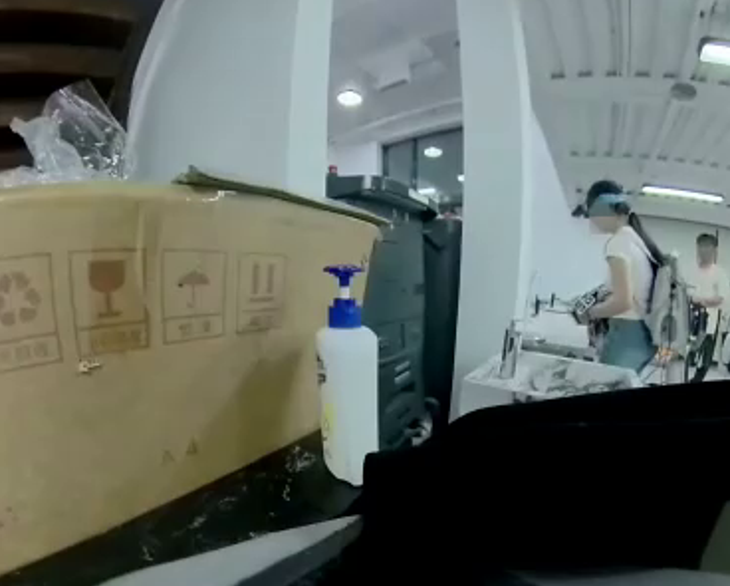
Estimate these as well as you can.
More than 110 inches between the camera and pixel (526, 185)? No
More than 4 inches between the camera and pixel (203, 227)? Yes
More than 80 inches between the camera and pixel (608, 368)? No
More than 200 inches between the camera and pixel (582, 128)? No
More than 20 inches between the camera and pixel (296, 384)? No
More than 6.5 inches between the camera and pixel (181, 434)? Yes
